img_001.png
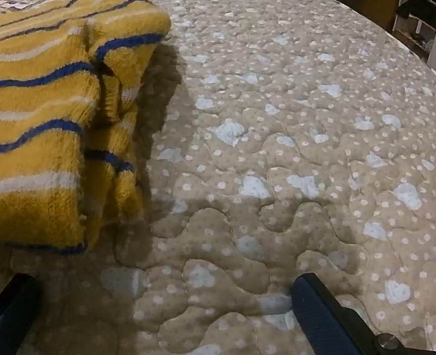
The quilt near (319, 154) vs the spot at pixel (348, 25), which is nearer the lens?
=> the quilt near (319, 154)
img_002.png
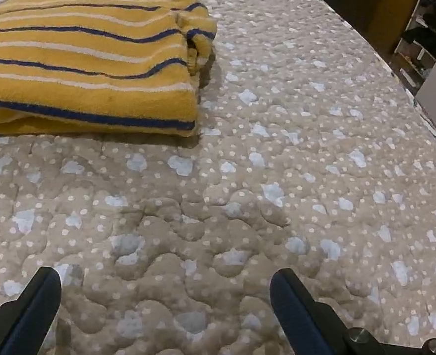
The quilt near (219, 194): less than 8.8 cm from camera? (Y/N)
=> N
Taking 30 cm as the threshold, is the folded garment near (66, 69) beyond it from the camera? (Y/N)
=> N
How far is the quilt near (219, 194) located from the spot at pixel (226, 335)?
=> 8.1 cm
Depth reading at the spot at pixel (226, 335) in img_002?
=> 12.7 cm
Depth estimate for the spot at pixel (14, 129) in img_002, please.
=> 16.7 cm
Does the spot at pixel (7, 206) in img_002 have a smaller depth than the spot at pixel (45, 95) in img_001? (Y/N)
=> N
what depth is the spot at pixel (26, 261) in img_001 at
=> 10.3 cm
